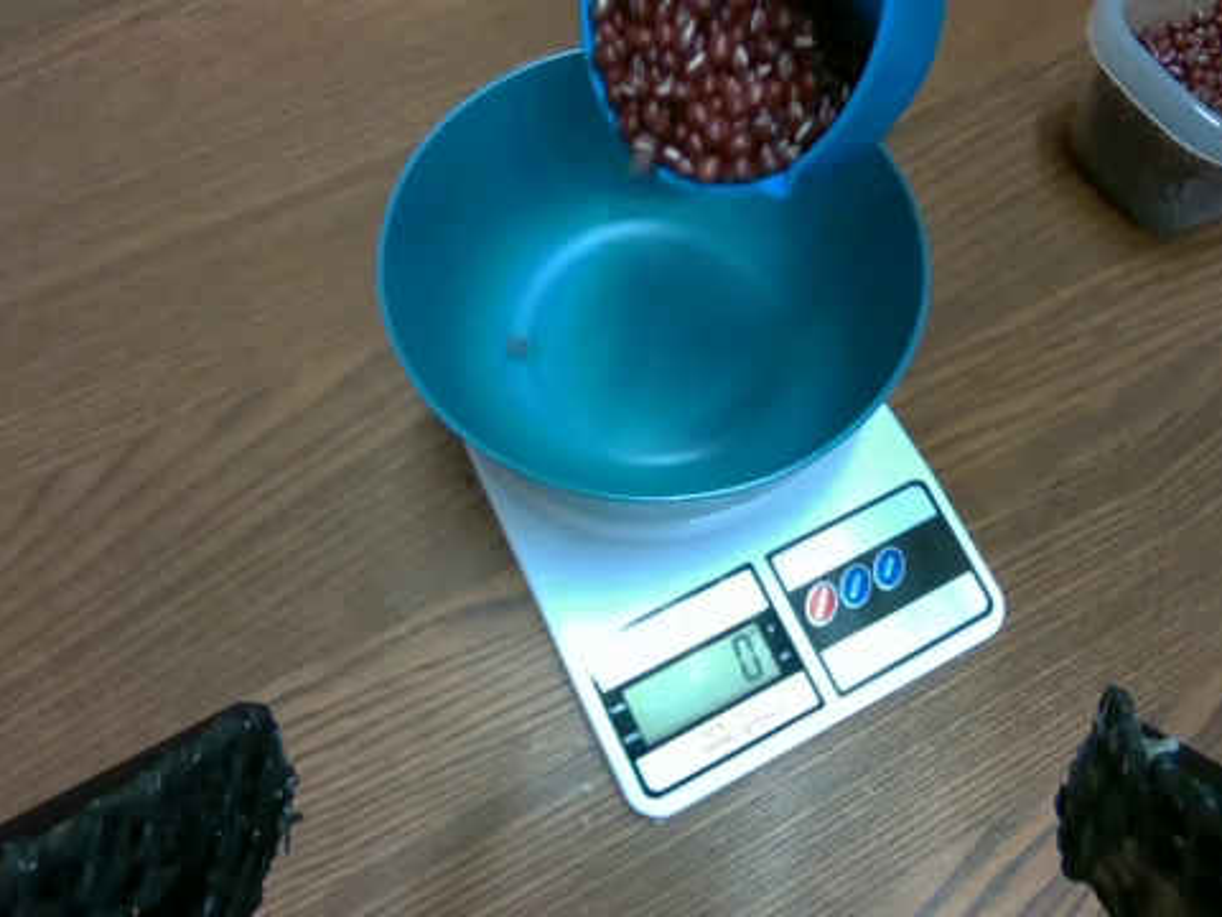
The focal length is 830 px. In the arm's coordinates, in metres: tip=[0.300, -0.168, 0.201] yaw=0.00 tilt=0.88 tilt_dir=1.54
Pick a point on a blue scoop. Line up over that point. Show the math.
Blue scoop: pixel (851, 138)
Where the gripper would land: (662, 806)
Offset right in the image ≈ 0.039 m
Offset up in the image ≈ 0.141 m
Image right, in the arm's axes = (cos(yaw), sin(yaw)) = (cos(0.00), sin(0.00)) = (1.000, 0.000)
Image up, in the arm's axes = (-sin(yaw), cos(yaw)) = (0.000, 1.000)
Move = offset right × image right + offset up × image up = 0.039 × (1.000, 0.000) + 0.141 × (0.000, 1.000) = (0.039, 0.141) m
New position = tip + move = (0.300, -0.168) + (0.039, 0.141) = (0.339, -0.027) m
Length of the move = √(0.039² + 0.141²) = 0.146 m
Already lined up (within 0.02 m)? 0.146 ≥ 0.02, so no
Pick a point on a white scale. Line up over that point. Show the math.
White scale: pixel (749, 615)
Where the gripper would land: (662, 806)
Offset right in the image ≈ 0.029 m
Offset up in the image ≈ 0.062 m
Image right, in the arm's axes = (cos(yaw), sin(yaw)) = (cos(0.00), sin(0.00)) = (1.000, 0.000)
Image up, in the arm's axes = (-sin(yaw), cos(yaw)) = (0.000, 1.000)
Move = offset right × image right + offset up × image up = 0.029 × (1.000, 0.000) + 0.062 × (0.000, 1.000) = (0.029, 0.062) m
New position = tip + move = (0.300, -0.168) + (0.029, 0.062) = (0.329, -0.106) m
Length of the move = √(0.029² + 0.062²) = 0.068 m
Already lined up (within 0.02 m)? 0.068 ≥ 0.02, so no
